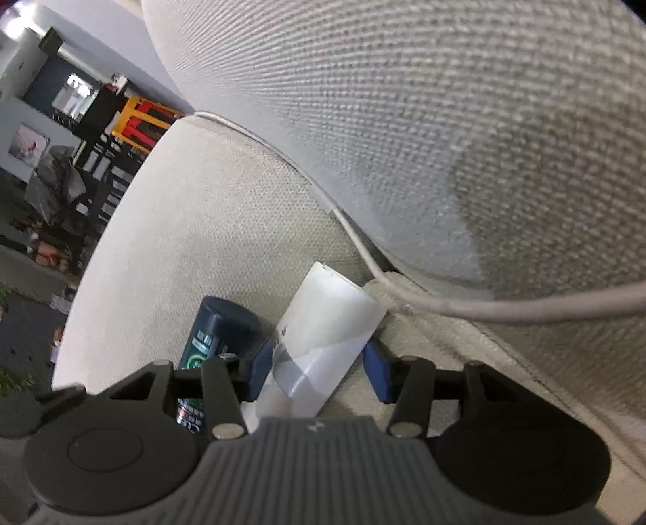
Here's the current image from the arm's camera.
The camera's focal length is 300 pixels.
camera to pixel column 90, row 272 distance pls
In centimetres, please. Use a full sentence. Along the camera's viewing axis, pixel column 90, row 272 is 28.0 cm out.
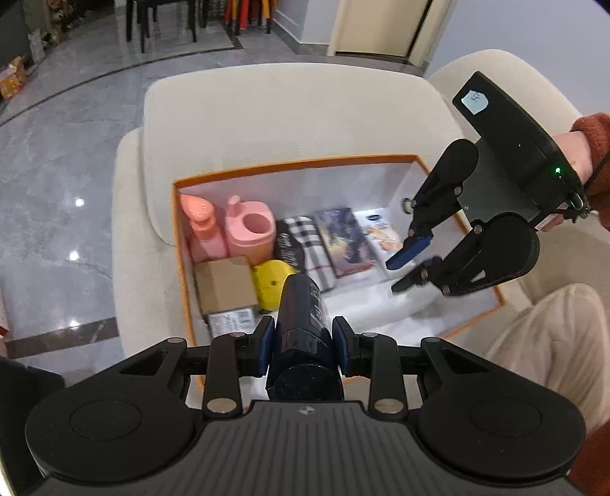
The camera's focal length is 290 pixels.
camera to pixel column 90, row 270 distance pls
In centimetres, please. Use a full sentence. Along the camera's viewing axis, pixel column 90, row 270 is 67.9 cm out.
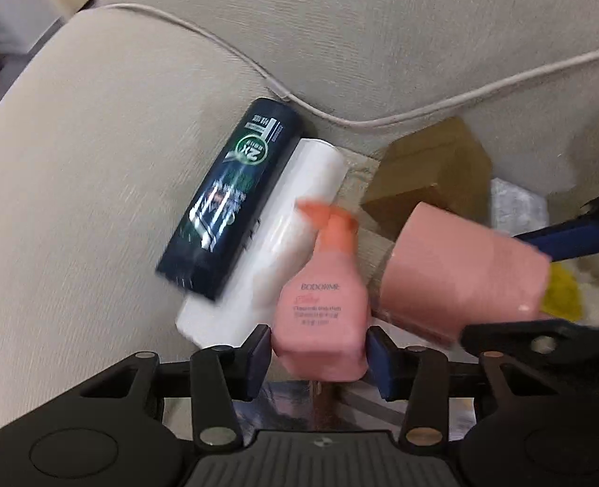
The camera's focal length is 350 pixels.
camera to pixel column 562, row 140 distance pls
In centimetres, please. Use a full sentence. Along the camera's viewing axis, pixel column 562, row 140 is 16.3 cm out.
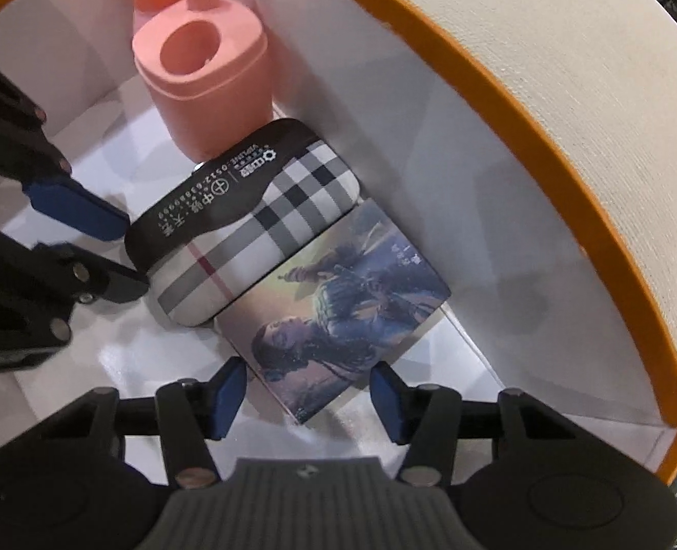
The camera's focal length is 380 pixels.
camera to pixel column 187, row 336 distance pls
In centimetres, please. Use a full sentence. Along the camera's viewing axis, pixel column 187, row 336 is 14.7 cm out.
